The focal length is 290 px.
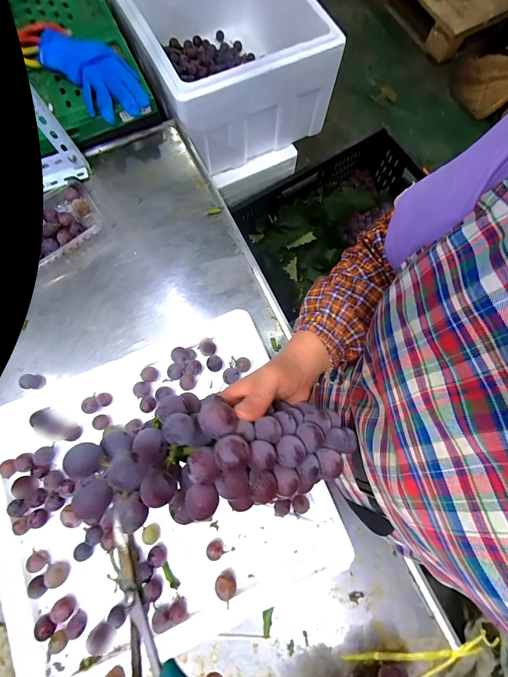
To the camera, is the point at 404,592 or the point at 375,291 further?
the point at 404,592

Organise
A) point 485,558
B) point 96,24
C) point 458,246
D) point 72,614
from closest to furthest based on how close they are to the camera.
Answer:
point 485,558
point 458,246
point 72,614
point 96,24

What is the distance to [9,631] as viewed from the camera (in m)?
0.375

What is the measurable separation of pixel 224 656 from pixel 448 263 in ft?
1.796

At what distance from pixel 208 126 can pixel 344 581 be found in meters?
0.831

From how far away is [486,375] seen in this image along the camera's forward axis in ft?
0.567

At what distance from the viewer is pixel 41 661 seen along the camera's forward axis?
0.367m

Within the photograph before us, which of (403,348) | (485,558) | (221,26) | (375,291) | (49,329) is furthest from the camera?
(221,26)

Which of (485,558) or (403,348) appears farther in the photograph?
(403,348)

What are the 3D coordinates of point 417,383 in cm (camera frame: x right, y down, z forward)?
(11.6, 3.2, 20.5)

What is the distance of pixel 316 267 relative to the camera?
0.924m

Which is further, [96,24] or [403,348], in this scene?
[96,24]

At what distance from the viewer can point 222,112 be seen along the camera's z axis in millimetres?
576

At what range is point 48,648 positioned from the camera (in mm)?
369

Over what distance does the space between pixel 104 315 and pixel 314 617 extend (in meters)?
0.553

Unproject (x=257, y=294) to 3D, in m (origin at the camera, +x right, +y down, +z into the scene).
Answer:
(0.006, -0.076, 0.499)

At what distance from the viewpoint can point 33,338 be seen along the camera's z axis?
485mm

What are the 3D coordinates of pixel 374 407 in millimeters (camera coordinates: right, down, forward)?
(116, 67, 280)

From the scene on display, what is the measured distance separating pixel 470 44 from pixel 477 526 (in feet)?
6.298

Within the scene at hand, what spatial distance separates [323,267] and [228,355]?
1.943 feet

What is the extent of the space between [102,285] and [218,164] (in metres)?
0.418

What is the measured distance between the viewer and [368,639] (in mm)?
398

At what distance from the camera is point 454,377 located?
0.617 ft
